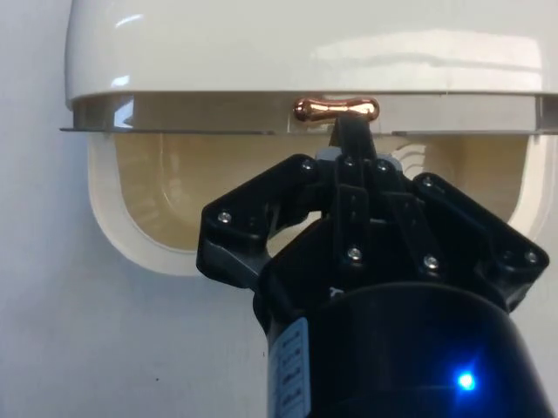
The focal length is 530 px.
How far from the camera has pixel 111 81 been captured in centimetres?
29.0

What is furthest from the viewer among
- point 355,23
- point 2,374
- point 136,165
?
point 2,374

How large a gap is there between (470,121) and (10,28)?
18.63 inches

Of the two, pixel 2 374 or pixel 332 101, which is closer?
pixel 332 101

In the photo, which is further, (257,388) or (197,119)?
(257,388)

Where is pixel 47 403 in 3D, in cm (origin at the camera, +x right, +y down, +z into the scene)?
(-25.3, 20.2, 58.2)

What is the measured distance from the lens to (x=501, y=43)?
0.940 feet

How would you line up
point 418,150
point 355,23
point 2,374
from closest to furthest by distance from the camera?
1. point 355,23
2. point 418,150
3. point 2,374

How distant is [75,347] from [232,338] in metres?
0.17

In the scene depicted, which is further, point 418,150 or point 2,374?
point 2,374

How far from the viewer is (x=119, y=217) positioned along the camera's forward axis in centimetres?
40.6

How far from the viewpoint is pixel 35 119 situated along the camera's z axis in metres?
0.55

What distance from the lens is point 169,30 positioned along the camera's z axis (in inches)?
11.26

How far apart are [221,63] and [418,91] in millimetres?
107

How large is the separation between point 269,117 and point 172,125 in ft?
0.18

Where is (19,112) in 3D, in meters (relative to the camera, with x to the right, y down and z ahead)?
(-0.269, -0.109, 0.551)

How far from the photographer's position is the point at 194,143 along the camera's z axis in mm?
532

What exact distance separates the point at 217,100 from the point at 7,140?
1.192ft

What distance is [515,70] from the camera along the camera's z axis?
11.33 inches

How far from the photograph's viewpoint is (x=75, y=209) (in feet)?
1.83

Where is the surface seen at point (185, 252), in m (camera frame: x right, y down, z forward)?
(-0.075, 0.027, 0.415)

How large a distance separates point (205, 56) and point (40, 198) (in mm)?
352

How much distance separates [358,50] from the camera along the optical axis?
28.2 centimetres
